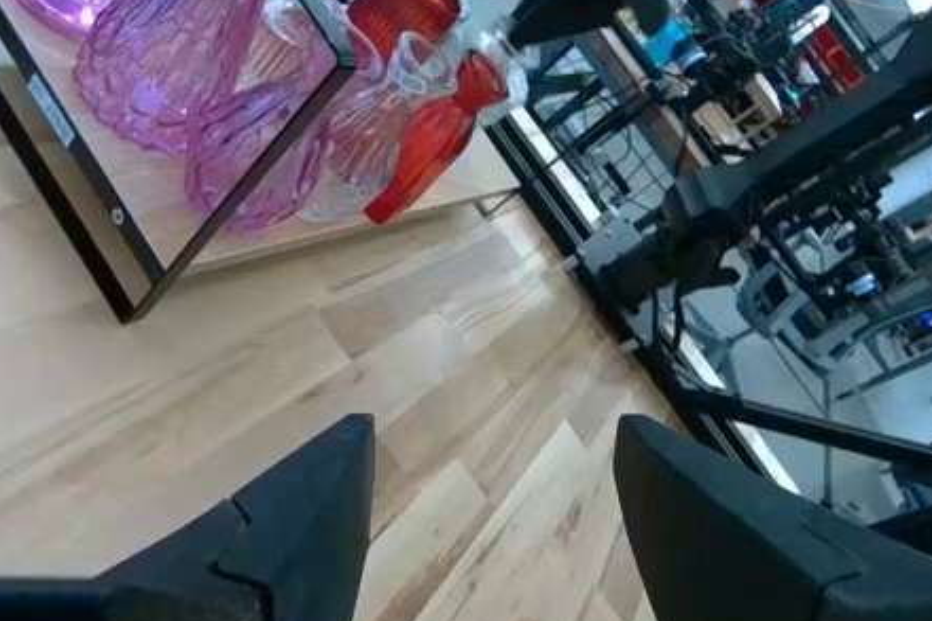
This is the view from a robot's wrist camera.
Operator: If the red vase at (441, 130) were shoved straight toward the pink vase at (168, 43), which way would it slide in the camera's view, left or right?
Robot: Left
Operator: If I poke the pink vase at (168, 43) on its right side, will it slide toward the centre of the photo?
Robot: No
